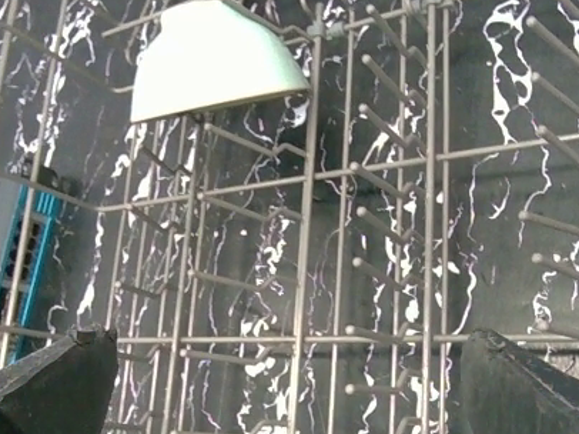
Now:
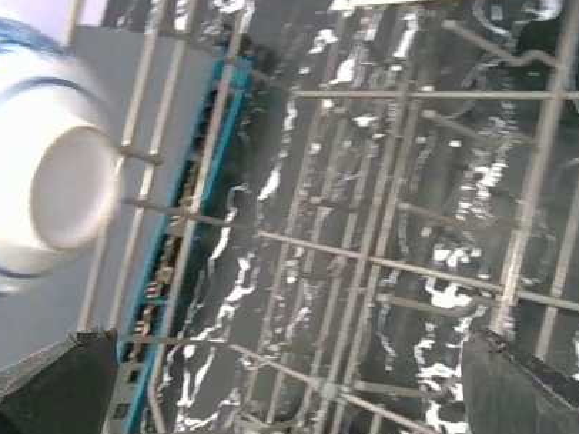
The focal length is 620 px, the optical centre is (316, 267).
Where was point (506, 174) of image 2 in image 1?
[287, 249]
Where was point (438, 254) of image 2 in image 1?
[244, 328]
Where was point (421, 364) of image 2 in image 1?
[244, 429]
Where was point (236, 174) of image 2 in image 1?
[53, 296]
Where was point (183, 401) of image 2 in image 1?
out of view
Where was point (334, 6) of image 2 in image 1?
[128, 135]
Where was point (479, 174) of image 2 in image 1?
[267, 254]
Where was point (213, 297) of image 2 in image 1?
hidden
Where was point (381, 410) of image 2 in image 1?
out of view
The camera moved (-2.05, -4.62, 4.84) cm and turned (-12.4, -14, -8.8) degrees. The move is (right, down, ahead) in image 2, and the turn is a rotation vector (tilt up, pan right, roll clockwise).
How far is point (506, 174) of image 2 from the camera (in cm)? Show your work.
Match in image 1: (287, 249)
Lens distortion: small
Corrected for the turn = (287, 249) rotated by (12.4, 14, 8.8) degrees = (456, 117)
Disparity in y = 117 - 174 = -57 px
Pixels from centre = 117 - 267 = -150 px
Depth = (focal length * move down - pixels from centre * move ahead) / disparity = (620 * (-4.62) - (-150) * 4.84) / (-57) = (-2864.4 - (-726)) / (-57) = -2138.4 / (-57) = 37.5 cm
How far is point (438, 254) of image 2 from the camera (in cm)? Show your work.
Match in image 1: (244, 328)
Lens distortion: small
Corrected for the turn = (244, 328) rotated by (12.4, 14, 8.8) degrees = (398, 193)
Disparity in y = 193 - 254 = -61 px
Pixels from centre = 193 - 267 = -74 px
Depth = (focal length * move down - pixels from centre * move ahead) / disparity = (620 * (-4.62) - (-74) * 4.84) / (-61) = (-2864.4 - (-358.16)) / (-61) = -2506.24 / (-61) = 41.1 cm
